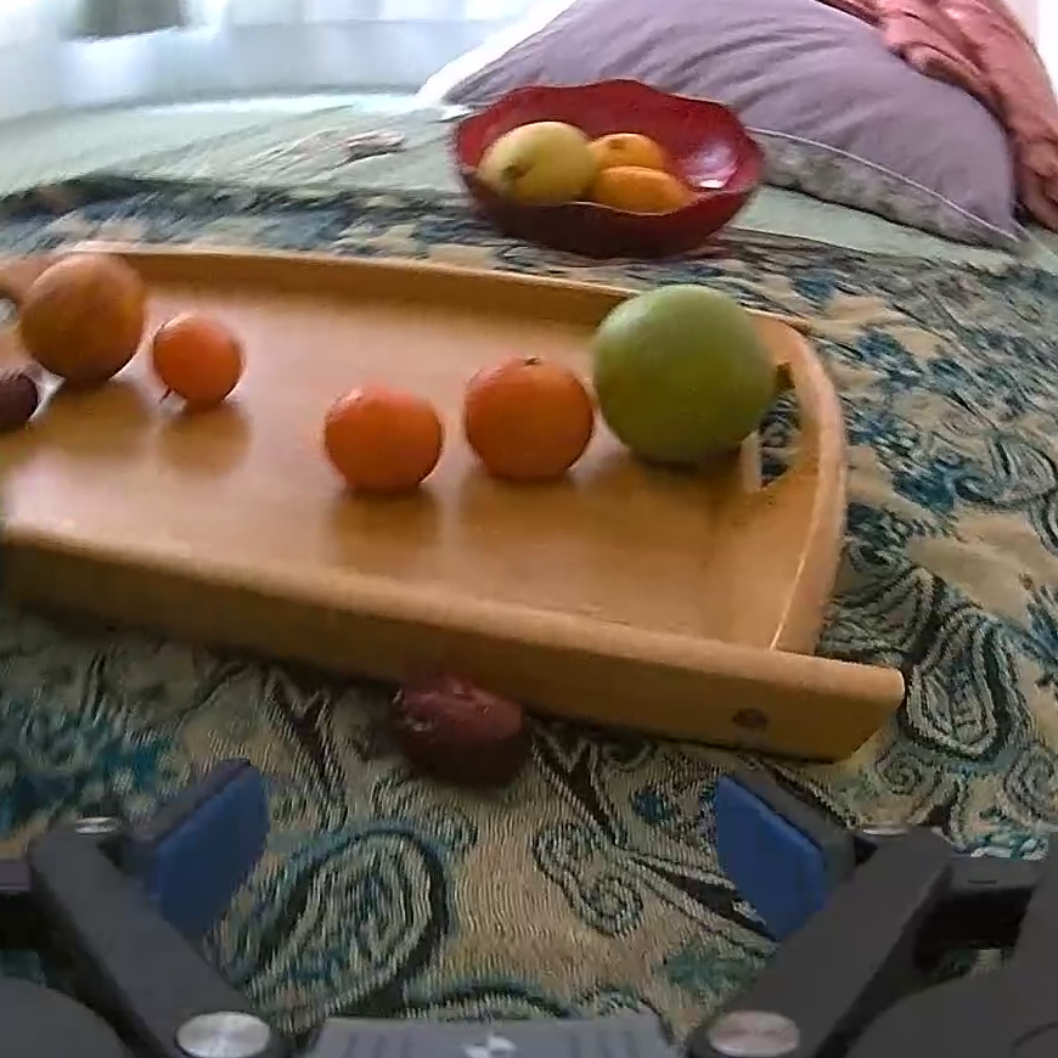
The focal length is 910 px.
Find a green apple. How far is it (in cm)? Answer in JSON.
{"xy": [682, 366], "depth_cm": 26.7}
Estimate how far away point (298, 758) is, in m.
0.192
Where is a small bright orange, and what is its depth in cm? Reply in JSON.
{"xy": [196, 355], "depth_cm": 29.9}
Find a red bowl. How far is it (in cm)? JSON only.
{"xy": [716, 158], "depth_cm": 59.0}
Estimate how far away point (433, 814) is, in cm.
17.9
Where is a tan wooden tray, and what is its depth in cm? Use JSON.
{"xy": [641, 597], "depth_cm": 23.6}
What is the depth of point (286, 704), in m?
0.203
